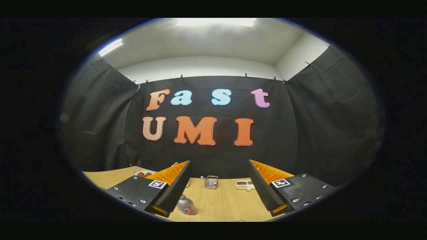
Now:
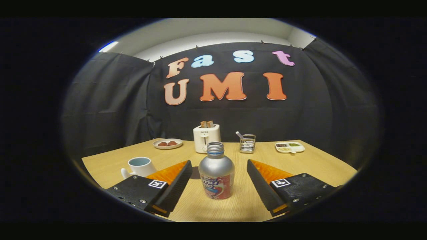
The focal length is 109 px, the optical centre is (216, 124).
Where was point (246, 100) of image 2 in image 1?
[215, 145]
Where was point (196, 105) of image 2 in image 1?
[170, 144]
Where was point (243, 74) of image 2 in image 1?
[215, 119]
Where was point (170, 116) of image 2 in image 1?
[147, 148]
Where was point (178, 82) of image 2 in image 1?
[156, 118]
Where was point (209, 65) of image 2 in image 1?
[187, 104]
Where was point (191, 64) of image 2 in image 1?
[171, 99]
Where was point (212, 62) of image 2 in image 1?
[190, 101]
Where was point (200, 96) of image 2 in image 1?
[174, 138]
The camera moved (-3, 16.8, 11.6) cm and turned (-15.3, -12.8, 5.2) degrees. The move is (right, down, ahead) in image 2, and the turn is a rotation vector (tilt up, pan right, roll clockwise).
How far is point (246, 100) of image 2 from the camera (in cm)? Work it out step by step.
Match in image 1: (215, 145)
Lens distortion: too large to triangulate
Depth by eye ≈ 85.9 cm
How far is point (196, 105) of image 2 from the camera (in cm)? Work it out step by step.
Match in image 1: (170, 144)
Lens distortion: too large to triangulate
Depth by eye ≈ 98.3 cm
